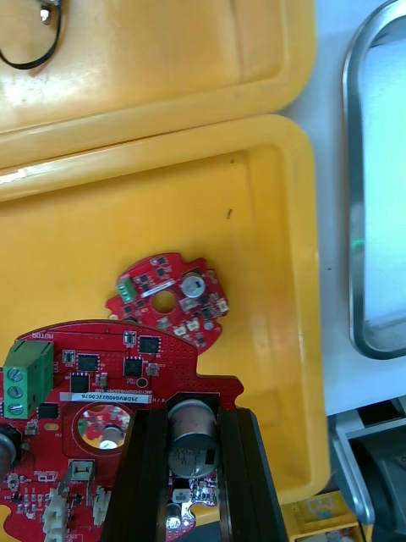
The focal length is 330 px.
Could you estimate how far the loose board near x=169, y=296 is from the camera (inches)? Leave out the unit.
10.4

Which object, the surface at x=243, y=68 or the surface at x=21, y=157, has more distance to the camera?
surface at x=243, y=68

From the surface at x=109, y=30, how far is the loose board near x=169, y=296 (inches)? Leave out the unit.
7.2

